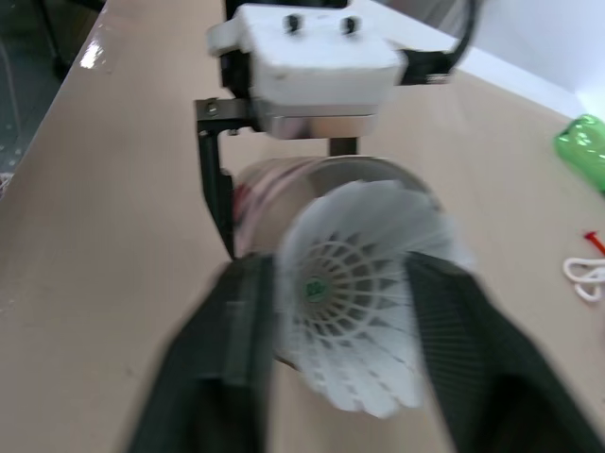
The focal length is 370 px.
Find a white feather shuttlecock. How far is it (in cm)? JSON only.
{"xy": [365, 236], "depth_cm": 12.0}
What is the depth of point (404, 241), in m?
0.117
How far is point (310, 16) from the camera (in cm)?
13.4
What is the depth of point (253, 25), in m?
0.127
